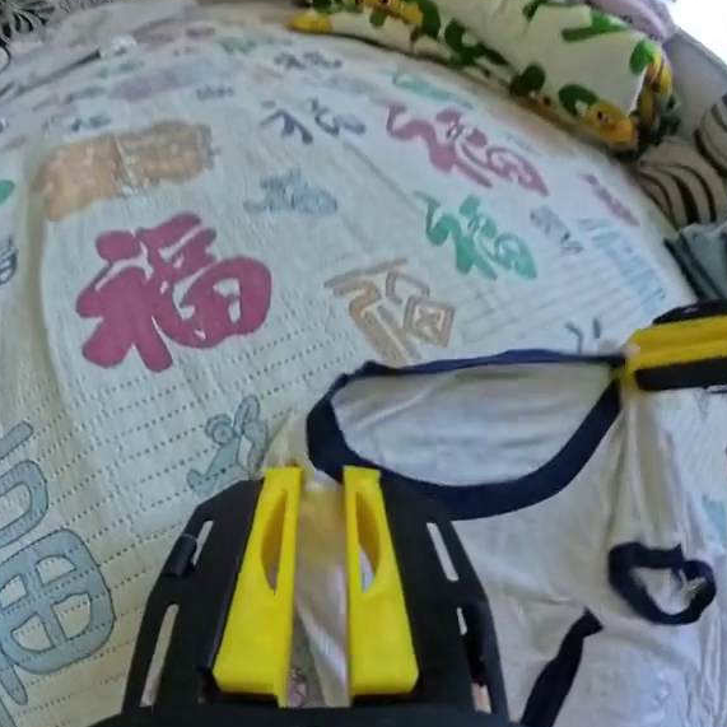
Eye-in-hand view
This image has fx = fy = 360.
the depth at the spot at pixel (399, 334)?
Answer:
It's about 28.2 cm away.
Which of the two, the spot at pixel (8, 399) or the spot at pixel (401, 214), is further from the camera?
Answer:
The spot at pixel (401, 214).
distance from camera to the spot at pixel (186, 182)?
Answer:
Roughly 32.4 cm.
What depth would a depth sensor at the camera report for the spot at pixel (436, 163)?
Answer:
44.1 cm, roughly.
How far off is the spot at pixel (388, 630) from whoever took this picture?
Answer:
I'd estimate 5.8 cm.
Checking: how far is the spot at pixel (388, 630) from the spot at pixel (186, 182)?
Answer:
Approximately 40.3 cm.
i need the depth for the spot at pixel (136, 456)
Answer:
Close to 18.8 cm.
